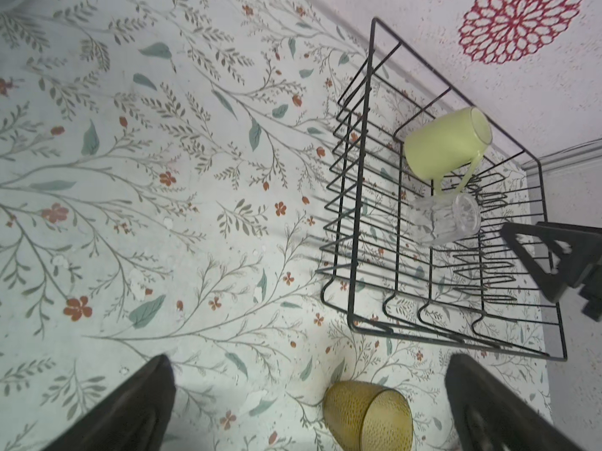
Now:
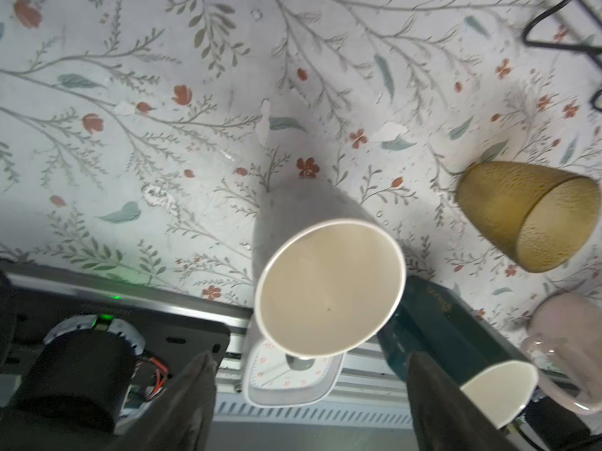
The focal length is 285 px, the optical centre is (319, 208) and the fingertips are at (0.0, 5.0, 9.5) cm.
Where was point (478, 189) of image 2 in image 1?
[333, 415]
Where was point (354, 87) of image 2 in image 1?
[214, 383]
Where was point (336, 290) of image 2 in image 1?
out of view
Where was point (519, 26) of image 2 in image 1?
[316, 293]
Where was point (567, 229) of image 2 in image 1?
[401, 422]
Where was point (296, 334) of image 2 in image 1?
out of view
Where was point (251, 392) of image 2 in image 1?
out of view
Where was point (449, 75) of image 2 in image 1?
[283, 340]
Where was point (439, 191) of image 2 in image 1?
[310, 425]
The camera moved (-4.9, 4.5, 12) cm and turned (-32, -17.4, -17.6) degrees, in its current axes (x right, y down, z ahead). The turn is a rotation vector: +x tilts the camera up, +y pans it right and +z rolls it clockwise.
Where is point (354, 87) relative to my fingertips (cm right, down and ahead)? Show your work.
Match in image 1: (214, 383)
Lens distortion: small, but non-square pixels can throw off triangulation
Estimated depth ≈ 20.7 cm
Right of the camera ≈ 2.6 cm
Down from the camera ≈ -8.2 cm
From the fingertips = (right, down, depth) - fingertips = (2.6, -8.2, 20.7) - (0.0, 5.0, 9.5) = (2.6, -13.2, 11.2) cm
Between the fingers? no
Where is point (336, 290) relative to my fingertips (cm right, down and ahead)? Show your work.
Match in image 1: out of view, so can't triangulate
Estimated depth ≈ 18.2 cm
Right of the camera ≈ 1.1 cm
Down from the camera ≈ 4.9 cm
From the fingertips = (right, down, depth) - fingertips = (1.1, 4.9, 18.2) - (0.0, 5.0, 9.5) = (1.1, -0.1, 8.7) cm
Between the fingers? no
